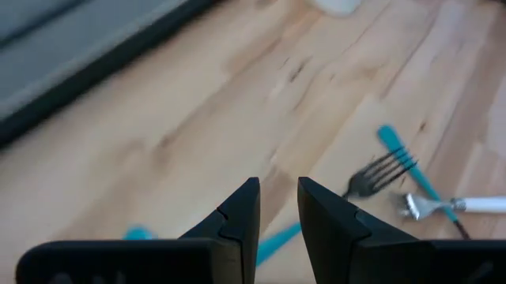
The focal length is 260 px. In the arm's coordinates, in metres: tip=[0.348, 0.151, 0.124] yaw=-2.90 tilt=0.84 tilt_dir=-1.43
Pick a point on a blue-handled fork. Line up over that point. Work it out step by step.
Blue-handled fork: pixel (276, 241)
Where the gripper would land: (250, 235)
Error right in the image ≈ 0.022 m
Error up in the image ≈ -0.004 m
Image right, in the arm's axes = (cos(yaw), sin(yaw)) = (cos(-2.90), sin(-2.90)) = (-0.971, -0.239)
Image up, in the arm's axes = (-sin(yaw), cos(yaw)) = (0.239, -0.971)
Move = error right × image right + error up × image up = 0.022 × (-0.971, -0.239) + (-0.004) × (0.239, -0.971) = (-0.022, -0.001) m
New position = tip + move = (0.348, 0.151) + (-0.022, -0.001) = (0.326, 0.150) m
Length of the move = √((-0.022)² + (-0.001)²) = 0.022 m
Lined up to begin with (within 0.02 m)? 0.022 ≥ 0.02, so no
